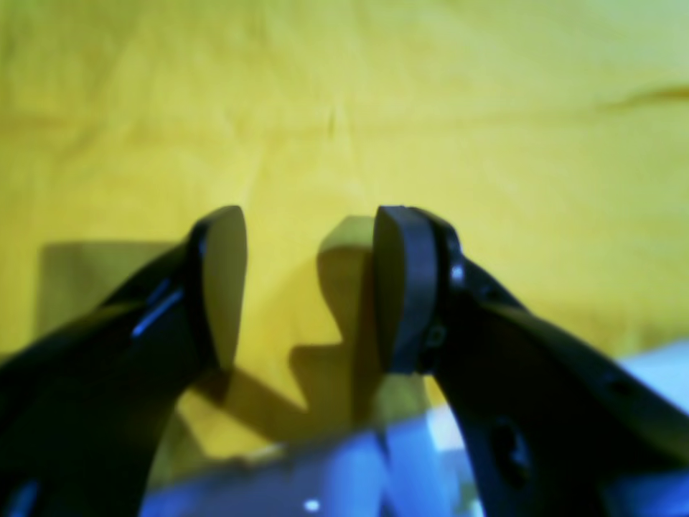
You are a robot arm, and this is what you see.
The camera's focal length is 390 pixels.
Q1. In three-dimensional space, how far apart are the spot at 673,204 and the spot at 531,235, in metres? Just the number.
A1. 0.059

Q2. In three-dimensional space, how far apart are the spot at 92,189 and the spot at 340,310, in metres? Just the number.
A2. 0.100

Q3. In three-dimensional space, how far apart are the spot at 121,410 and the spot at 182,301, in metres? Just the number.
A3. 0.024

